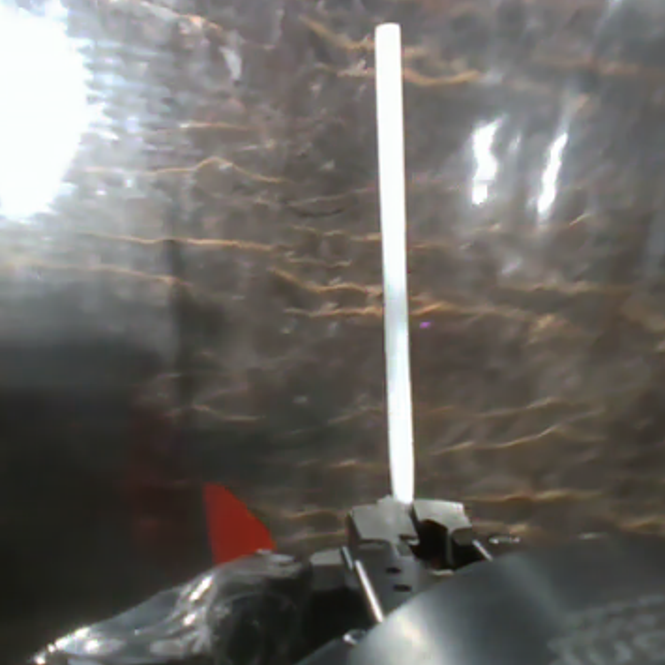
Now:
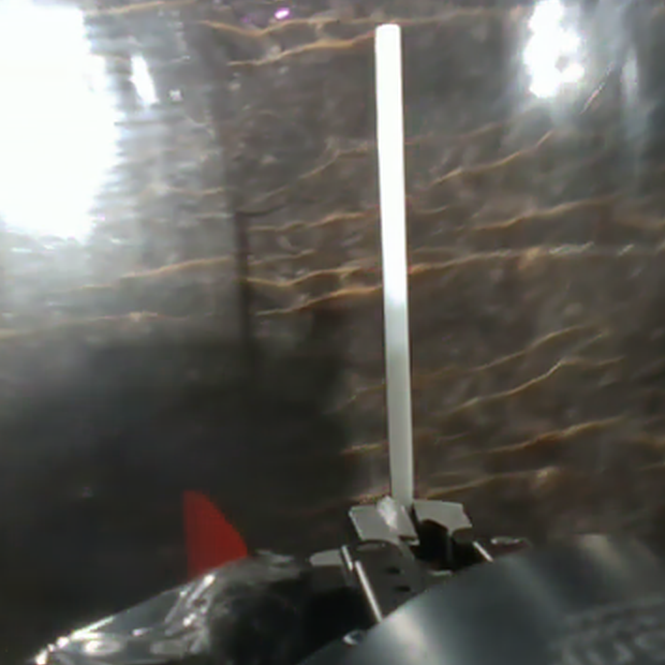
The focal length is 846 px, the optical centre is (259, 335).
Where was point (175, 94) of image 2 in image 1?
[258, 77]
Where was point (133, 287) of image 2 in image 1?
[175, 252]
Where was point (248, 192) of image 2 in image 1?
[302, 190]
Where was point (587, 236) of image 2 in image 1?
[596, 319]
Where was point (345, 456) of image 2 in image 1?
[340, 469]
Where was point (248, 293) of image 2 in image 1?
[280, 286]
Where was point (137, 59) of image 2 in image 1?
[233, 32]
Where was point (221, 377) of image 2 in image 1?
[235, 363]
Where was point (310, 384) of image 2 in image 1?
[315, 392]
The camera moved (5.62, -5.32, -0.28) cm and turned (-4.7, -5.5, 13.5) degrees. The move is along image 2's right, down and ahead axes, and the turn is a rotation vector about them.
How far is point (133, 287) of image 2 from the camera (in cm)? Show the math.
Same point in image 1: (175, 252)
Lens distortion: small
Without the rotation = (175, 252) rotated by (4.7, 5.5, -13.5) degrees = (230, 195)
Parallax in x = 230 - 133 = 97 px
Pixels from centre = 230 - 259 = -29 px
Depth = (focal length * move right - pixels from centre * move ahead) / parallax = (846 * 5.62 - (-29) * (-0.28)) / 97 = (4754.52 - 8.12) / 97 = 4746.4 / 97 = 48.9 cm
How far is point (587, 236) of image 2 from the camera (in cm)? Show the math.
Same point in image 1: (596, 319)
Lens distortion: small
Without the rotation = (596, 319) rotated by (4.7, 5.5, -13.5) degrees = (675, 155)
Parallax in x = 675 - 587 = 88 px
Pixels from centre = 675 - 259 = 416 px
Depth = (focal length * move right - pixels from centre * move ahead) / parallax = (846 * 5.62 - 416 * (-0.28)) / 88 = (4754.52 - (-116.48)) / 88 = 4871 / 88 = 55.4 cm
